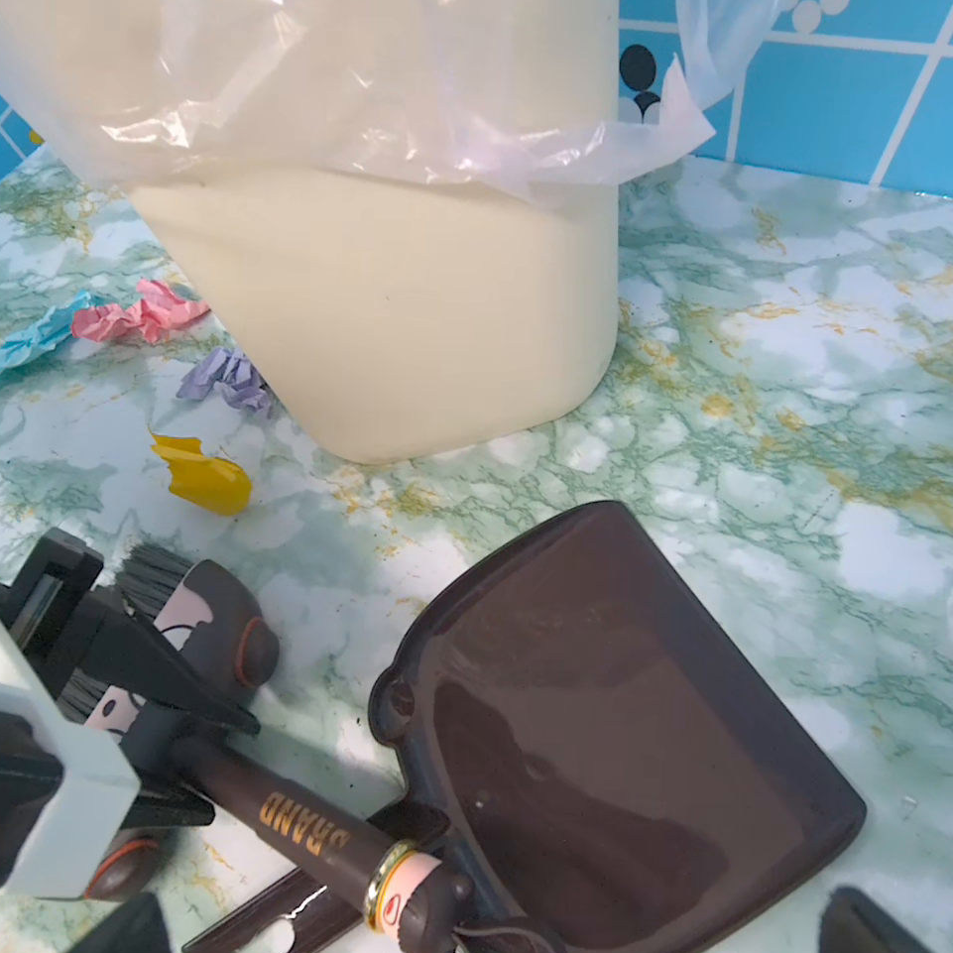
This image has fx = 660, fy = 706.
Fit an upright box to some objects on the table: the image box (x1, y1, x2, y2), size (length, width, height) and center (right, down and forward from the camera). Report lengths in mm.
- yellow crumpled paper: [152, 434, 252, 517], [37, 23, 43], [-144, 4, 362] mm

